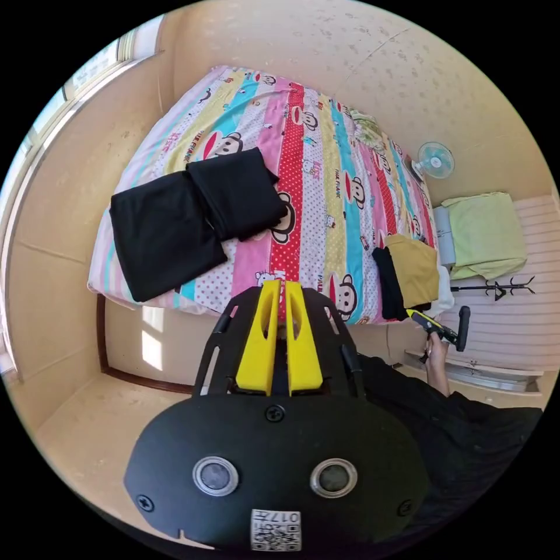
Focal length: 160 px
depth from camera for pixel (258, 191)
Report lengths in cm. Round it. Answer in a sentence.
The distance from the camera to pixel (258, 191) is 40 cm.
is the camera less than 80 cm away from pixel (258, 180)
Yes.
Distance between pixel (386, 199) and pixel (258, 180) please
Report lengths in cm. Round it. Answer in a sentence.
The Euclidean distance from pixel (386, 199) to pixel (258, 180) measures 67 cm.
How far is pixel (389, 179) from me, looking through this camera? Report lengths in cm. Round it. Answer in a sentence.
Pixel (389, 179) is at a depth of 72 cm.
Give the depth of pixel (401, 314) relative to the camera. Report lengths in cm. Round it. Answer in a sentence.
From the viewpoint of this photo, pixel (401, 314) is 52 cm away.
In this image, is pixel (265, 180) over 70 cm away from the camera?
No.
